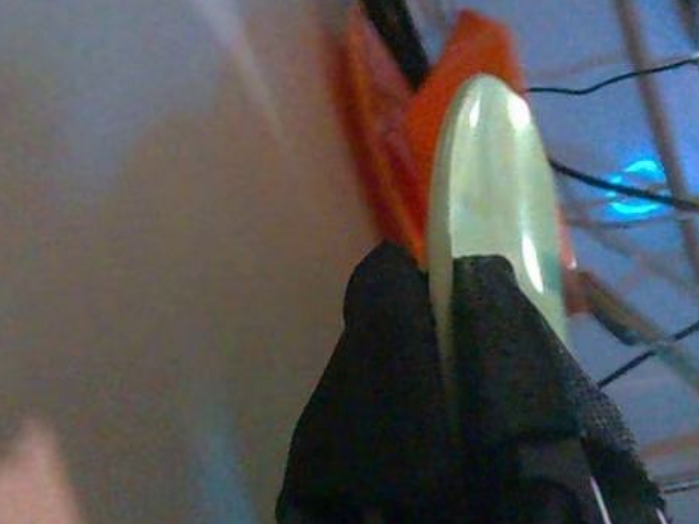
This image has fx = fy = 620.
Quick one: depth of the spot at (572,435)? 6.1 centimeters
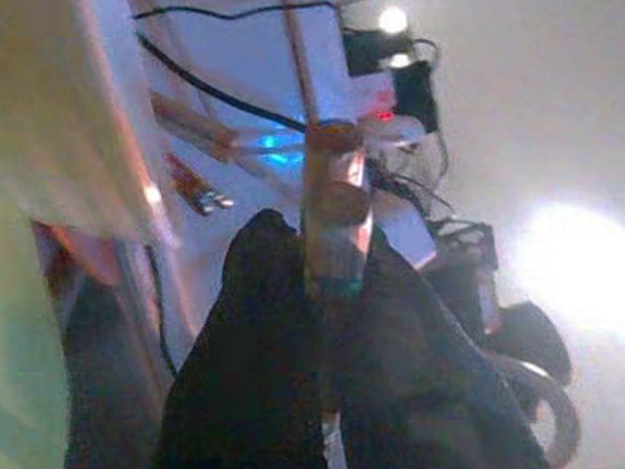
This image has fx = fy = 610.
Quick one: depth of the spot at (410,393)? 6.6 centimeters
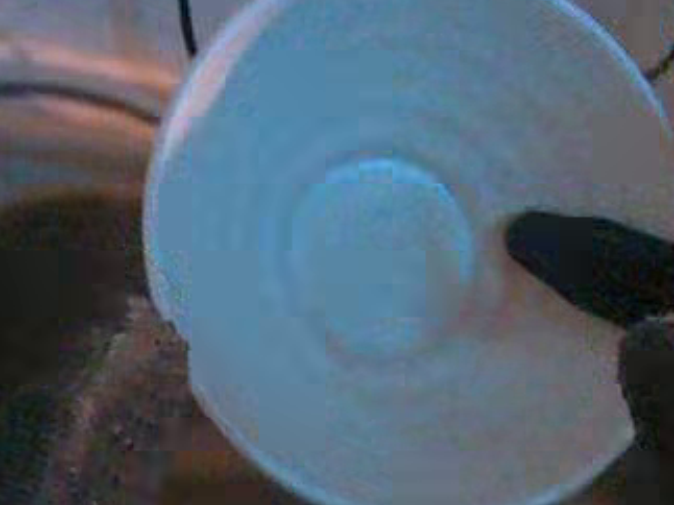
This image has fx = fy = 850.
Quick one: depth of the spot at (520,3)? 23.1 centimeters
